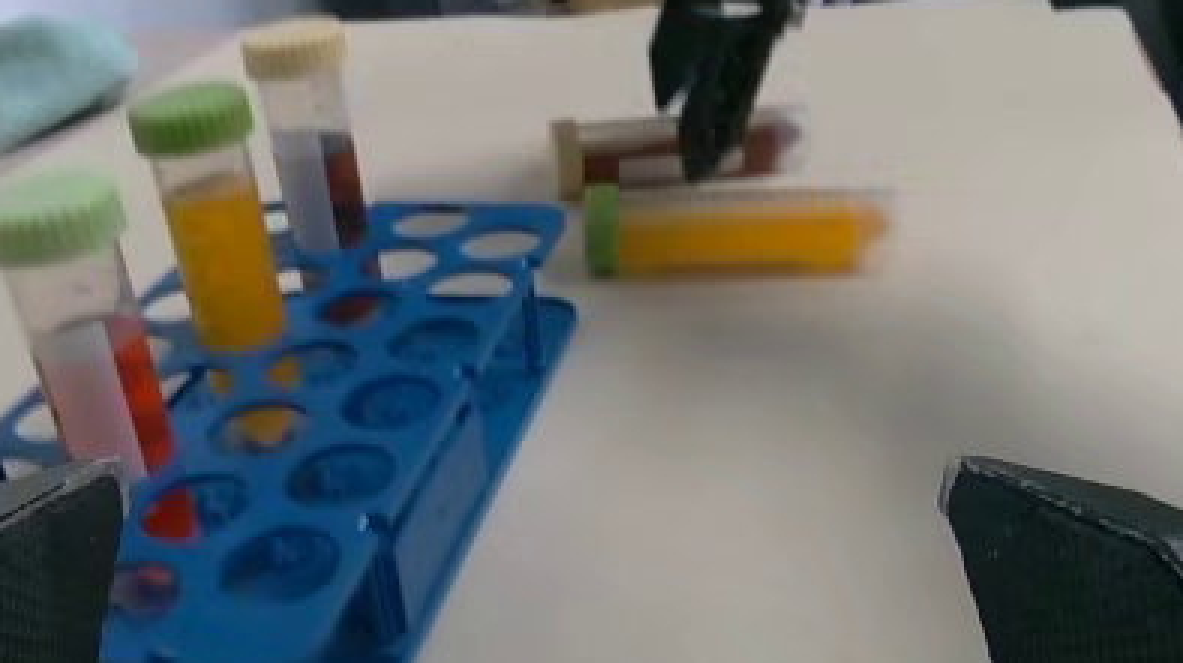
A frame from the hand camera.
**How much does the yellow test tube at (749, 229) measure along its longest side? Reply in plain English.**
About 11.1 cm, I think.

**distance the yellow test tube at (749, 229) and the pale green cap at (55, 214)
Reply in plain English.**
27.6 cm or so.

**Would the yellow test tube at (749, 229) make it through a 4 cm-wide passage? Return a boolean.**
True

